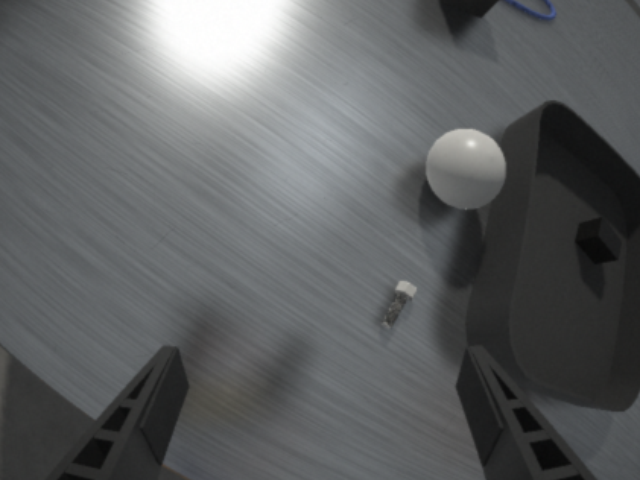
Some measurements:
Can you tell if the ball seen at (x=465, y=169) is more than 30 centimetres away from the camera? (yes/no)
no
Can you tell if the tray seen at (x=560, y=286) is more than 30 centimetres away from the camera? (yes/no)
no
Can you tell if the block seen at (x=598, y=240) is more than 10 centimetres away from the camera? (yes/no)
yes
